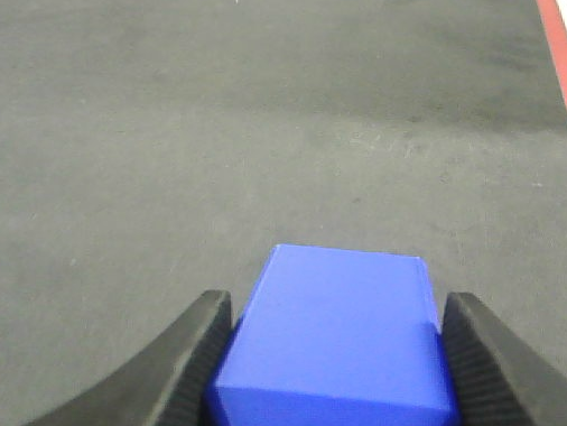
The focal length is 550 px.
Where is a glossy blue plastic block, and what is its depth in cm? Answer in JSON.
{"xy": [330, 388], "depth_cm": 9.3}
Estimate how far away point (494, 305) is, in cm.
46.0
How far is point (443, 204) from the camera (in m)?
0.544
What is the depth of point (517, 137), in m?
0.627
